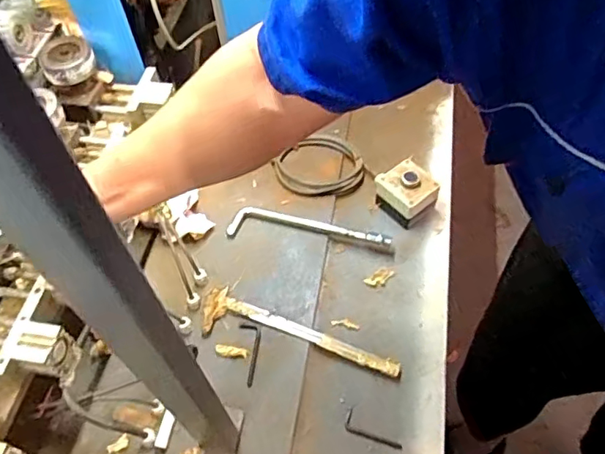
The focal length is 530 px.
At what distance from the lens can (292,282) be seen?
81.7 cm

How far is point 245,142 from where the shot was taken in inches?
18.40

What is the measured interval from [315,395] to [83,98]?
553 mm

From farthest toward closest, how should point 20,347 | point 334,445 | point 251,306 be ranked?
point 251,306 > point 334,445 > point 20,347

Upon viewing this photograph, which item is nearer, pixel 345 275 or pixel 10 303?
pixel 10 303

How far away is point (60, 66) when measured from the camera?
2.451 feet

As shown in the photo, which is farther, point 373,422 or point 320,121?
point 373,422

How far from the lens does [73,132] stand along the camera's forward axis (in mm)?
761

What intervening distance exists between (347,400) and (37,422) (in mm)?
407

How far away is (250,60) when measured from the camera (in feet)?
1.450

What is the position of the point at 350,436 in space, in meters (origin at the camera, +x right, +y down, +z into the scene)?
(0.063, 0.276, 0.702)

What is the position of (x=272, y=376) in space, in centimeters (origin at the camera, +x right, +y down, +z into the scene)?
(-4.2, 20.7, 73.8)

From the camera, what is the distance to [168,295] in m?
0.811

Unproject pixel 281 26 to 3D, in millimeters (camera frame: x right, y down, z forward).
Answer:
(-16, -150, 401)

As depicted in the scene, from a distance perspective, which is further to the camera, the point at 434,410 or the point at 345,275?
the point at 345,275

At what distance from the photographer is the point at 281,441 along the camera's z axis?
0.694 metres

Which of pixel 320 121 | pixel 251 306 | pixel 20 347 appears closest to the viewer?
pixel 320 121

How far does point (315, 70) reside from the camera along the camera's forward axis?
38.6cm

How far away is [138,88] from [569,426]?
1129 mm

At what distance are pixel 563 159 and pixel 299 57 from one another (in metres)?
0.200

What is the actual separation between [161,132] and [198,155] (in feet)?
0.136

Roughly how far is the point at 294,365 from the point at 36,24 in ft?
2.022

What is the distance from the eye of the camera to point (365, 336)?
0.776 meters
